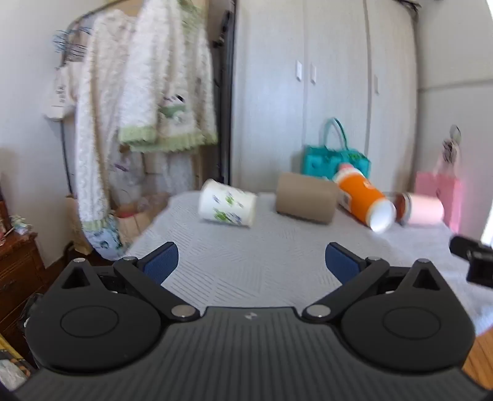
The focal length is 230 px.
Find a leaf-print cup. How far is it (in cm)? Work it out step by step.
Location: (223, 204)
Endpoints: (200, 197), (254, 208)
Size in pixels = √((254 − 200)² + (208 − 197)²) = 55 px
True size ≈ 8.6 cm
Depth = focal length × true size / size in pixels = 230 × 8.6 / 55 = 36.0 cm
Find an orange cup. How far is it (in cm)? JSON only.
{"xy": [362, 199], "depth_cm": 37.8}
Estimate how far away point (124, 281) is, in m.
0.075
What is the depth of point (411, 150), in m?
1.085
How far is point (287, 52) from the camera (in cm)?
93.7
